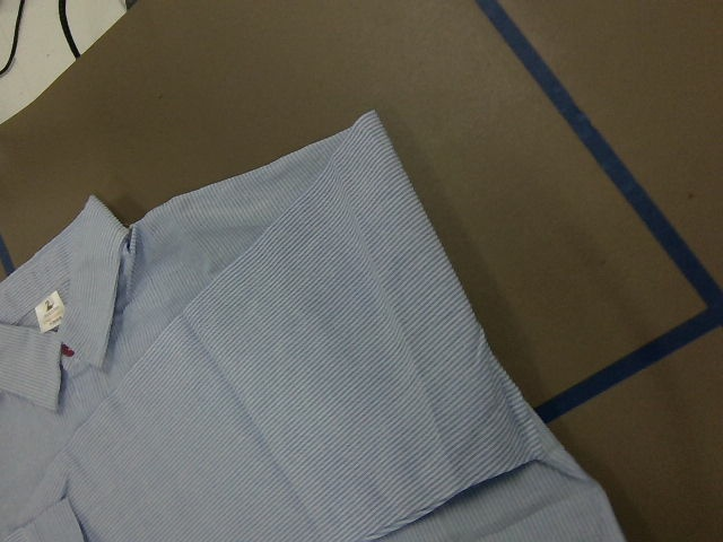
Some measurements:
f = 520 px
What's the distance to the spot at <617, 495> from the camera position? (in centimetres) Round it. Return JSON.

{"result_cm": 27}

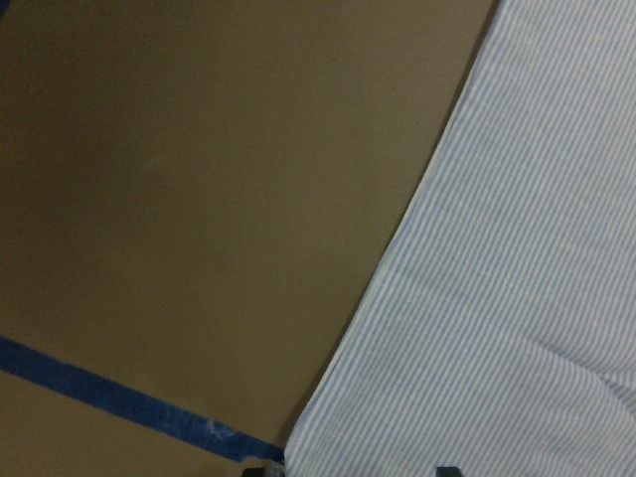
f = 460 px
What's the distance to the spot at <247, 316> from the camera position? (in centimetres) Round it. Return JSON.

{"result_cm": 16}

